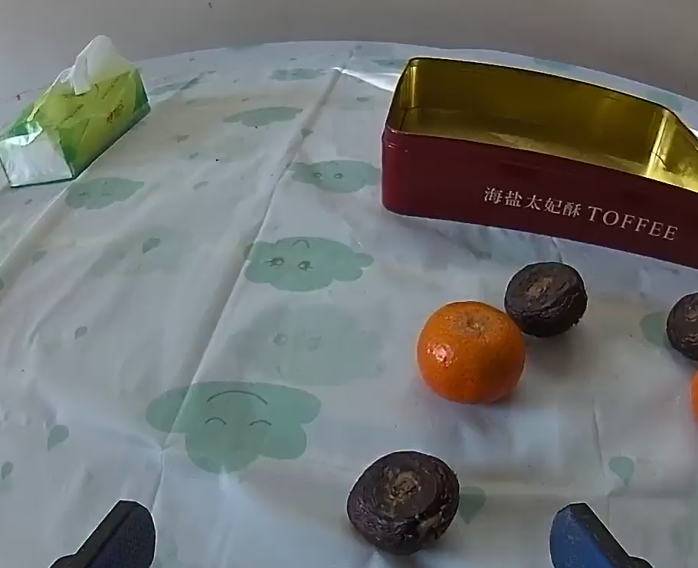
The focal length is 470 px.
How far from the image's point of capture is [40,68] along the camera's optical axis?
0.777 metres

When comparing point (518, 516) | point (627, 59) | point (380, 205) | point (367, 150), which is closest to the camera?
point (518, 516)

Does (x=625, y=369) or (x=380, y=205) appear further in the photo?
(x=380, y=205)

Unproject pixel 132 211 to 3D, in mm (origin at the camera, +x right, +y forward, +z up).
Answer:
(-147, 298, 54)

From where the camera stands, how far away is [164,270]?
0.812 ft

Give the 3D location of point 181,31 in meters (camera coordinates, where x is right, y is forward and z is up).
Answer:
(-0.289, 0.718, 0.460)

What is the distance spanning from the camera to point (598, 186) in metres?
0.232

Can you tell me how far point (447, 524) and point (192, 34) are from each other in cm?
84.6

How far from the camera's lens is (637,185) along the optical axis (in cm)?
22.3

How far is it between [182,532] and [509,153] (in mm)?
233

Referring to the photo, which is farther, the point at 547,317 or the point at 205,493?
the point at 547,317

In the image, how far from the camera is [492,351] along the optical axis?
0.532 feet

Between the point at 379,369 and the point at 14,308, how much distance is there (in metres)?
0.221

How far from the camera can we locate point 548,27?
2.018 feet

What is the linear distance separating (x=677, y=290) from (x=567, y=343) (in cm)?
9.8

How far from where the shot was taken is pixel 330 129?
0.370 m

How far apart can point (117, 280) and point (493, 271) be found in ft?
0.669

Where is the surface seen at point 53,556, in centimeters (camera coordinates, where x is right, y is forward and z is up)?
(-11.4, 13.1, -9.7)

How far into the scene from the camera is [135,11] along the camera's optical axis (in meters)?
0.696

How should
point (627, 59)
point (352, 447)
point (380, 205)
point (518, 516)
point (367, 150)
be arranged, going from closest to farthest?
point (518, 516) → point (352, 447) → point (380, 205) → point (367, 150) → point (627, 59)

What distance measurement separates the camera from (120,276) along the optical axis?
0.247 m

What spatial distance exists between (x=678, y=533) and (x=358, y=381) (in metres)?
0.146

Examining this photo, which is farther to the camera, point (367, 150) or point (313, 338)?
point (367, 150)
